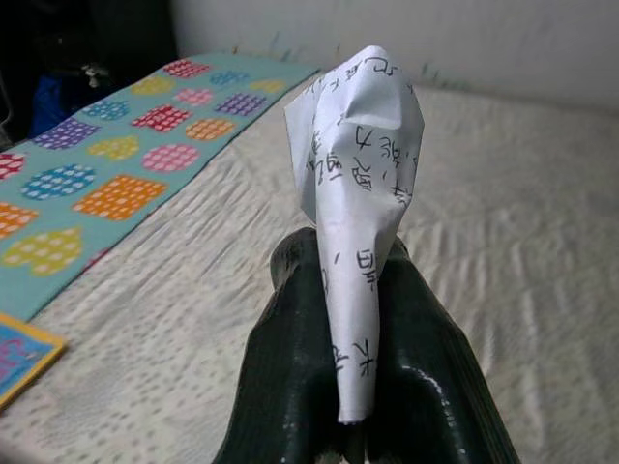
Compare the depth of the spot at pixel (174, 112) and the spot at pixel (173, 417); which is closer to the camera?
Answer:
the spot at pixel (173, 417)
For this image, determine the depth of the spot at pixel (195, 321). (in mm)
Answer:
561 mm
How far from the camera would you say the spot at pixel (470, 234) is (mm)?
Answer:
723 mm
which of the spot at pixel (81, 436) and the spot at pixel (210, 166) does the camera see from farther away
Answer:
the spot at pixel (210, 166)
Find the depth of the spot at pixel (474, 207). (in mm)
Answer:
791 mm
What is the true 3D distance from the spot at pixel (210, 166) to the spot at pixel (470, 234) (mm)?
Answer:
571 mm
